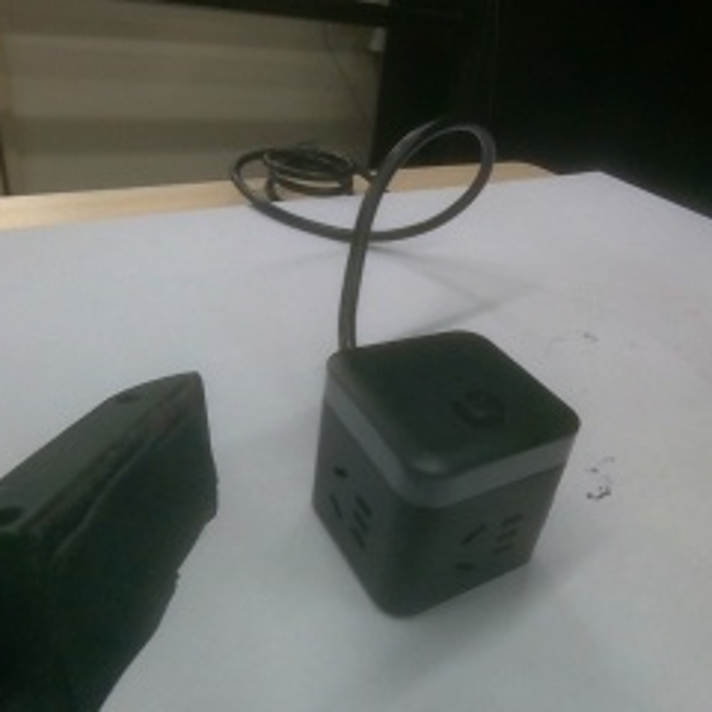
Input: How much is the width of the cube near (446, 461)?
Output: 72 millimetres.
